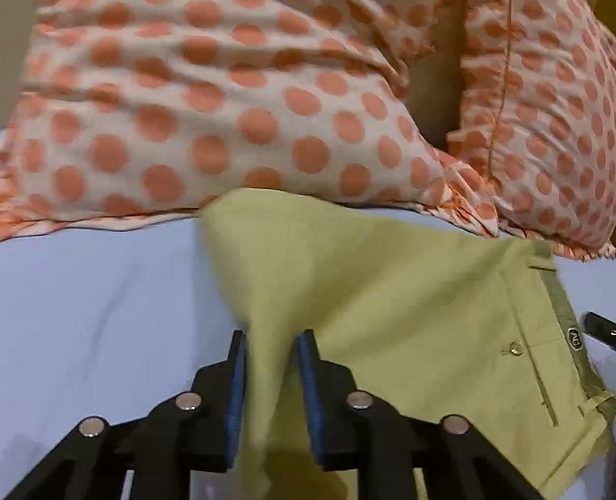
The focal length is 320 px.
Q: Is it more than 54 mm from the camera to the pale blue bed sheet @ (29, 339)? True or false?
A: True
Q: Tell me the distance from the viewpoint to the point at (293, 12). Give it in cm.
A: 21.7 cm
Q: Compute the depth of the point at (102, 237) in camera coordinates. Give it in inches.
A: 7.7 in
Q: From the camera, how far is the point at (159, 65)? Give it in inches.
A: 7.3 in
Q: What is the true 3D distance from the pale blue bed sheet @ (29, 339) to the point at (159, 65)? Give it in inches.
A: 8.0 in
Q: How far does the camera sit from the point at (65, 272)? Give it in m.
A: 0.169 m
